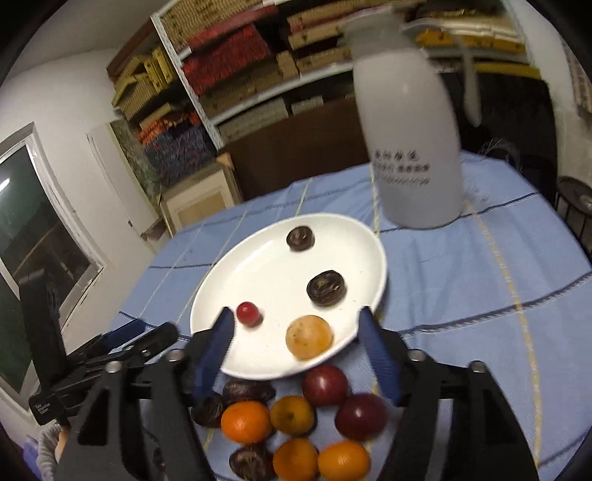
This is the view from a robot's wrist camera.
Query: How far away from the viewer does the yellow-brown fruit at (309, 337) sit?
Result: Approximately 187 mm
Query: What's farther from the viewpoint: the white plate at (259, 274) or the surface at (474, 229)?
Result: The white plate at (259, 274)
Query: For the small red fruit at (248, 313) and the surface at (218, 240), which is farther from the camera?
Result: The surface at (218, 240)
